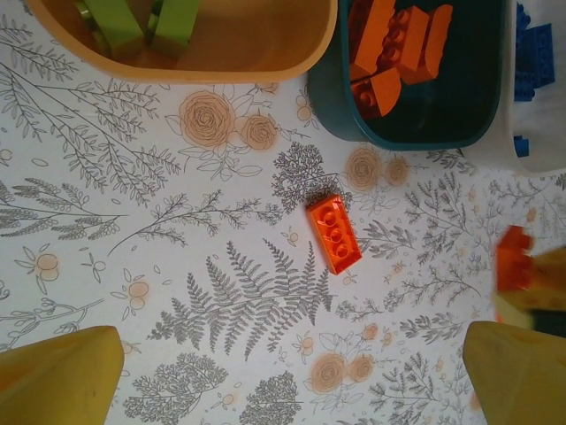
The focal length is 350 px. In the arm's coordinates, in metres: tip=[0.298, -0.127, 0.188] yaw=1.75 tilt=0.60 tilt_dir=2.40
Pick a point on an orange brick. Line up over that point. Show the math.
Orange brick: at (329, 220)
Spot straight below the gripper: (175, 240)
Error right in the picture ≈ 0.126 m
Error up in the picture ≈ 0.007 m
Picture right, in the arm's axes = (cos(yaw), sin(yaw)) = (cos(1.75), sin(1.75)) = (-0.178, 0.984)
Picture up, in the arm's axes = (-sin(yaw), cos(yaw)) = (-0.984, -0.178)
Move = error right × picture right + error up × picture up = 0.126 × (-0.178, 0.984) + 0.007 × (-0.984, -0.178) = (-0.029, 0.123) m
Target = tip + move = (0.298, -0.127) + (-0.029, 0.123) = (0.269, -0.004) m
Distance to move = √((-0.029)² + 0.123²) = 0.126 m
Lined up before moving (within 0.02 m)? 0.126 ≥ 0.02, so no
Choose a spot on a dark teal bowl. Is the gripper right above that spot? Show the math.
Dark teal bowl: at (445, 112)
Spot straight below the gripper: (175, 240)
Error right in the picture ≈ 0.235 m
Error up in the picture ≈ 0.100 m
Picture right, in the arm's axes = (cos(yaw), sin(yaw)) = (cos(1.75), sin(1.75)) = (-0.178, 0.984)
Picture up, in the arm's axes = (-sin(yaw), cos(yaw)) = (-0.984, -0.178)
Move = error right × picture right + error up × picture up = 0.235 × (-0.178, 0.984) + 0.100 × (-0.984, -0.178) = (-0.140, 0.213) m
Target = tip + move = (0.298, -0.127) + (-0.140, 0.213) = (0.158, 0.086) m
Distance to move = √((-0.140)² + 0.213²) = 0.255 m
Lined up (within 0.02 m)? 0.255 ≥ 0.02, so no
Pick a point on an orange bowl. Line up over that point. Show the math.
Orange bowl: at (244, 40)
Spot straight below the gripper: (175, 240)
Error right in the picture ≈ 0.053 m
Error up in the picture ≈ 0.144 m
Picture right, in the arm's axes = (cos(yaw), sin(yaw)) = (cos(1.75), sin(1.75)) = (-0.178, 0.984)
Picture up, in the arm's axes = (-sin(yaw), cos(yaw)) = (-0.984, -0.178)
Move = error right × picture right + error up × picture up = 0.053 × (-0.178, 0.984) + 0.144 × (-0.984, -0.178) = (-0.151, 0.027) m
Target = tip + move = (0.298, -0.127) + (-0.151, 0.027) = (0.147, -0.100) m
Distance to move = √((-0.151)² + 0.027²) = 0.153 m
Lined up before moving (within 0.02 m)? 0.153 ≥ 0.02, so no
